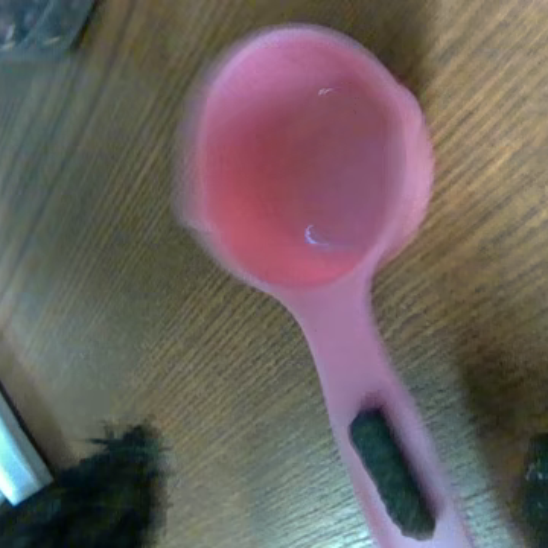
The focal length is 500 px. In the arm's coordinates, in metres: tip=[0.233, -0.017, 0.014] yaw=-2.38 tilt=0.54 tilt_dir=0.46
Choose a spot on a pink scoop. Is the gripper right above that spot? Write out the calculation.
Pink scoop: at (311, 165)
Spot straight below the gripper: (405, 394)
Gap right in the image ≈ -0.018 m
Gap up in the image ≈ 0.053 m
Image right, in the arm's axes = (cos(yaw), sin(yaw)) = (cos(-2.38), sin(-2.38)) = (-0.724, -0.690)
Image up, in the arm's axes = (-sin(yaw), cos(yaw)) = (0.690, -0.724)
Move = gap right × image right + gap up × image up = -0.018 × (-0.724, -0.690) + 0.053 × (0.690, -0.724) = (0.050, -0.026) m
New position = tip + move = (0.233, -0.017) + (0.050, -0.026) = (0.283, -0.043) m
Distance to move = √(0.050² + (-0.026)²) = 0.056 m
Lined up (within 0.02 m)? 0.056 ≥ 0.02, so no
